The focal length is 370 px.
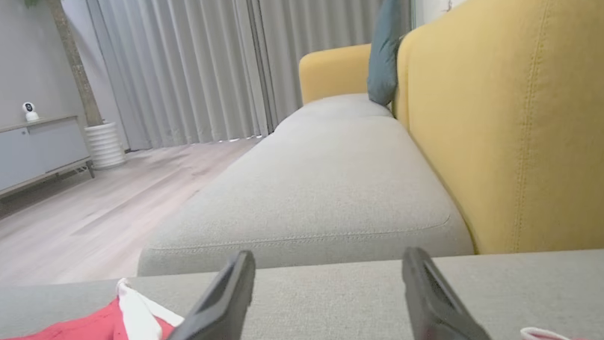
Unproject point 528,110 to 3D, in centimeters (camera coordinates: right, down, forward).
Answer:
(26.3, -7.0, 42.8)

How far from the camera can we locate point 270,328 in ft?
0.916

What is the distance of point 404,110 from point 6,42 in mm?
2986

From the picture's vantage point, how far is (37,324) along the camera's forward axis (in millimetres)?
350

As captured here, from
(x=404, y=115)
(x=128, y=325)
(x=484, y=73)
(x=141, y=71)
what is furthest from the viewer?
(x=141, y=71)

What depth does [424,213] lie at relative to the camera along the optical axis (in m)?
0.565

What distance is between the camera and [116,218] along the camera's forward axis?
1.922m

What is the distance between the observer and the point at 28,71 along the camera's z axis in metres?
3.068

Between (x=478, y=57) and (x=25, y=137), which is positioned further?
(x=25, y=137)

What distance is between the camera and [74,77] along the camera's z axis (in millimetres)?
3340

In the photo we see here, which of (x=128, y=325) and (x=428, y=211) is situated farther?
(x=428, y=211)

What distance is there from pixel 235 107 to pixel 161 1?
44.88 inches

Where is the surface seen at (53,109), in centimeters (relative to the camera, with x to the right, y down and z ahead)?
(-204.6, -48.8, 323.1)

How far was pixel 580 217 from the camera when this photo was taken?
425 mm

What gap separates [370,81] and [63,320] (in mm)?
1772

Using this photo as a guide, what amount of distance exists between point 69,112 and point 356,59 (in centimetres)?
251.3

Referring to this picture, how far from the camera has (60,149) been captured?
2.780 metres

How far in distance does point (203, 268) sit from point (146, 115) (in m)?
3.845

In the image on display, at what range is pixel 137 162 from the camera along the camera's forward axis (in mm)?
3452

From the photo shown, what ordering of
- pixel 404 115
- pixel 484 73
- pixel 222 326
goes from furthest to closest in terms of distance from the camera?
pixel 404 115 → pixel 484 73 → pixel 222 326

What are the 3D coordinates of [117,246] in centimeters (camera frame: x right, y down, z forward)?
(-76.9, 31.9, 154.4)

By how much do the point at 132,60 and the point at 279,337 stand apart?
4.209 m

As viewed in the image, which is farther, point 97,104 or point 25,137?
point 97,104
